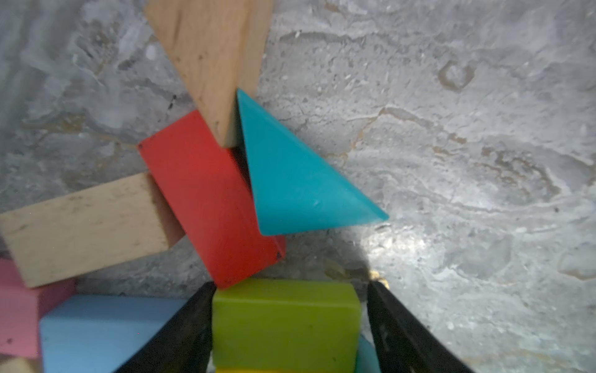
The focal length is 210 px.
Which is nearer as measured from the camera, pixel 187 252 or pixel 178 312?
pixel 178 312

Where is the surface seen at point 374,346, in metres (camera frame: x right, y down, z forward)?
(0.037, 0.073, 0.096)

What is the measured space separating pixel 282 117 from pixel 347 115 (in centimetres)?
2.7

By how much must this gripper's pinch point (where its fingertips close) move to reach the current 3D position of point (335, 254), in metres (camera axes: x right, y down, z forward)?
(0.019, -0.016, 0.002)

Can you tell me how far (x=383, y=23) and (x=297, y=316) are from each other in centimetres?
11.3

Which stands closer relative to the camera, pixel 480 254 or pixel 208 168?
pixel 208 168

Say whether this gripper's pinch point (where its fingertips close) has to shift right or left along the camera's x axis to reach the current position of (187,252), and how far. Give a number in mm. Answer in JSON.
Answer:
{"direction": "left", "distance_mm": 49}

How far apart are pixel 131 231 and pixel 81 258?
23 mm

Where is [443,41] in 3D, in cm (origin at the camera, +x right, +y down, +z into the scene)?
(6.1, -5.1, 8.4)

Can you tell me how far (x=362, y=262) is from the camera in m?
0.10

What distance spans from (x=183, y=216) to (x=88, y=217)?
0.04 meters

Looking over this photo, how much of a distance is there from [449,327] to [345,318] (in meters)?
0.06

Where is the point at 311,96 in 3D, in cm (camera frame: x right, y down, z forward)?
(0.7, -3.1, 8.7)

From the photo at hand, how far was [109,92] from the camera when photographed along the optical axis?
3.39 inches

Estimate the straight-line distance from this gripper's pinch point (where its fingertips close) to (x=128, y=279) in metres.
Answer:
0.08

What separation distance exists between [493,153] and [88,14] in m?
0.18

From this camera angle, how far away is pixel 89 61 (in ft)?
0.28

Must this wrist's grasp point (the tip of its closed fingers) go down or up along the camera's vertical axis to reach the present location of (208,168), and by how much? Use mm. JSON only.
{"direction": "up", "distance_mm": 53}

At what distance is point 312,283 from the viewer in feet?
0.31

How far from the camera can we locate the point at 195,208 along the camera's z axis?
0.251 feet

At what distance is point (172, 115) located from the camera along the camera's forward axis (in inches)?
3.44

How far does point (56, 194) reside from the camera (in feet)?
0.30

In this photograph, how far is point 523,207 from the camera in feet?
0.31

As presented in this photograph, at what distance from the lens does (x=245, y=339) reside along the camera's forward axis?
8.2 cm
